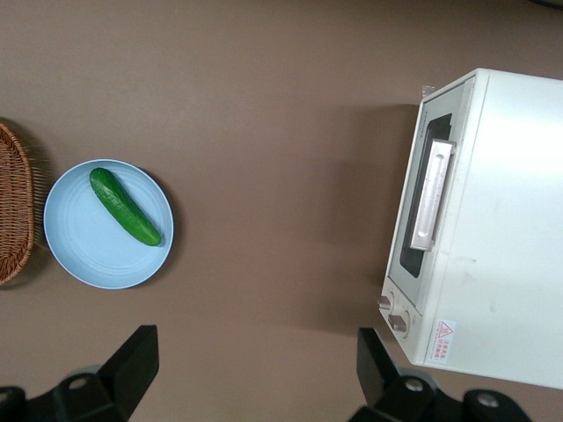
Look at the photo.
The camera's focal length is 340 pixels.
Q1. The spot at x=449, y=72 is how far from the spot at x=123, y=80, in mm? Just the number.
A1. 555

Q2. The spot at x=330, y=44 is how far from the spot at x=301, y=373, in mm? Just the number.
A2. 593

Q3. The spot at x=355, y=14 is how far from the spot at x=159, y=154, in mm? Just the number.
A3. 408

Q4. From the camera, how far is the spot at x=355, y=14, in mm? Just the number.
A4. 559

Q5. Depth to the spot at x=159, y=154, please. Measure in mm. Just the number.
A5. 590

